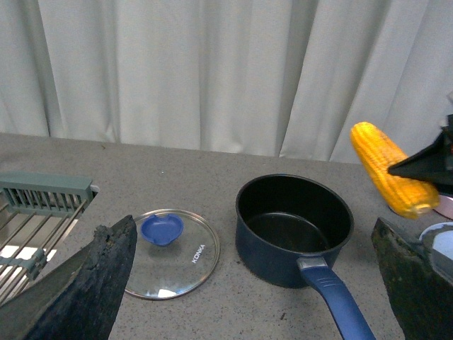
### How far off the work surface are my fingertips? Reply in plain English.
The drop is 28.1cm.

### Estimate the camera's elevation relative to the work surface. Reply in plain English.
The camera is at 35.2cm.

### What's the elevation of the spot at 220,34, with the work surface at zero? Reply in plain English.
It's 27.3cm up.

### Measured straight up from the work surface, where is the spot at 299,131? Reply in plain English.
It's 8.0cm up.

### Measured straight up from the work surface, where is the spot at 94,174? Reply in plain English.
Its height is 0.0cm.

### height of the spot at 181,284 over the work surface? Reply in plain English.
It's 0.0cm up.

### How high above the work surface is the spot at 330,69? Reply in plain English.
It's 22.5cm up.

